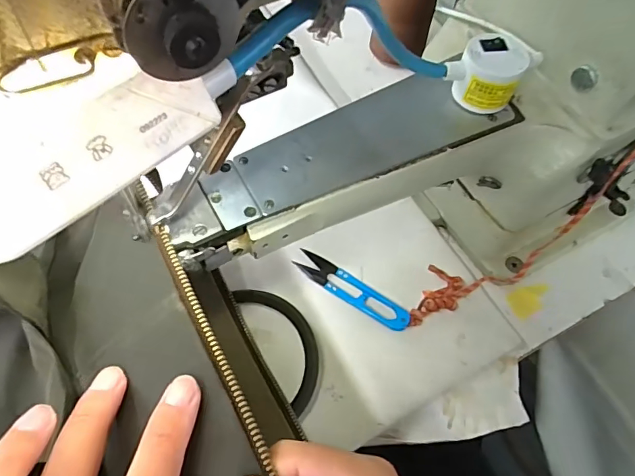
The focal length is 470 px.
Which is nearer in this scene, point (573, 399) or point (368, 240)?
point (368, 240)

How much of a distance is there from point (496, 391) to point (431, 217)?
153 mm

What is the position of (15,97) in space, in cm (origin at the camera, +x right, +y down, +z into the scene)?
(-7.6, -3.5, 11.6)

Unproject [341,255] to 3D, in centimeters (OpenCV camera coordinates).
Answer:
(2.0, 1.5, 38.5)

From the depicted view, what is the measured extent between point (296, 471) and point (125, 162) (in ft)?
0.46

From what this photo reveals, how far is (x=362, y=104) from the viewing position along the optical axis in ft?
0.94

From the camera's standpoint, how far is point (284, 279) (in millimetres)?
378

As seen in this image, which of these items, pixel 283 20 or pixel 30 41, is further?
pixel 283 20

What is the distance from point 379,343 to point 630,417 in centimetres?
39.8

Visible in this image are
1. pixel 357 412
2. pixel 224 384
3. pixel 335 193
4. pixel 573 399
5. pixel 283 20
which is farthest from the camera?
pixel 573 399

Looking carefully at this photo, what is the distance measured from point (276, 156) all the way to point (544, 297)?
0.27m

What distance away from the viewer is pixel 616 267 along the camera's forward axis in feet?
1.35

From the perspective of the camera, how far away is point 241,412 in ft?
0.64

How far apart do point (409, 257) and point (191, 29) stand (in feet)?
1.00

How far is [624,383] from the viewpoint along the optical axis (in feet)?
1.83

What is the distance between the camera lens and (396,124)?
0.926 ft

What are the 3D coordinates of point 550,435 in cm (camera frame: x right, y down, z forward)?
(33.2, 28.1, 67.1)

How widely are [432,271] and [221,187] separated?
197 millimetres

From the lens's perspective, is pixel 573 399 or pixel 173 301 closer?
pixel 173 301

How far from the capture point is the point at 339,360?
0.35 m

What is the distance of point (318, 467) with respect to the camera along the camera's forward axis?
0.634 feet

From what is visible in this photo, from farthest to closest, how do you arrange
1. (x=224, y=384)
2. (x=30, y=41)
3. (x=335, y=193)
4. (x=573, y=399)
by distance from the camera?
1. (x=573, y=399)
2. (x=335, y=193)
3. (x=224, y=384)
4. (x=30, y=41)

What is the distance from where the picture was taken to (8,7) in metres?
0.10
